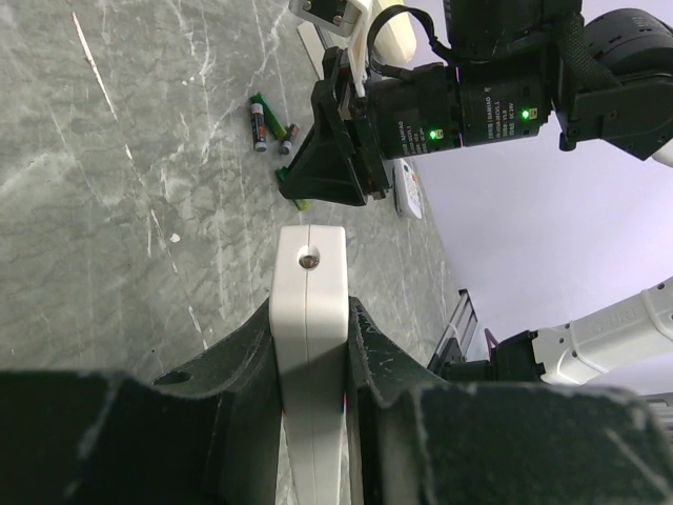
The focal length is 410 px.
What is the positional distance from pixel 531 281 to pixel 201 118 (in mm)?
684

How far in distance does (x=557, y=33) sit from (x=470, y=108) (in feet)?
0.195

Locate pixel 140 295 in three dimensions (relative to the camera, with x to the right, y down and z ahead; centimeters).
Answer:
(-10.7, 2.2, 22.4)

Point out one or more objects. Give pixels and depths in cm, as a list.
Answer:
- white remote control [310, 264]: 10.9 cm

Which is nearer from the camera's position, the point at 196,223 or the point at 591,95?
the point at 591,95

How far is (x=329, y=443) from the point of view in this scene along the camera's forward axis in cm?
13.9

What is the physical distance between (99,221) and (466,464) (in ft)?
0.753

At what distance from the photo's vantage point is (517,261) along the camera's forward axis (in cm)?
77.5

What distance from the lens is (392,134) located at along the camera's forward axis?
282 mm

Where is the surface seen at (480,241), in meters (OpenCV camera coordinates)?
(0.280, -0.027, 0.794)

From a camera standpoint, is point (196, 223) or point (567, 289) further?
point (567, 289)

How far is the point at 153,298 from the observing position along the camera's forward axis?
0.756 feet

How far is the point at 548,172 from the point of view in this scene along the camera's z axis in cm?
71.3

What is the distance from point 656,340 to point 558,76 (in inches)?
12.18

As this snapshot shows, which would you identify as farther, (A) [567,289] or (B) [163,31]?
(A) [567,289]

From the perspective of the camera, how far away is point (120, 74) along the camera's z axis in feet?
0.819

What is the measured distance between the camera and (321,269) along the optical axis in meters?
0.105

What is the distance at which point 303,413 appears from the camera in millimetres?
122
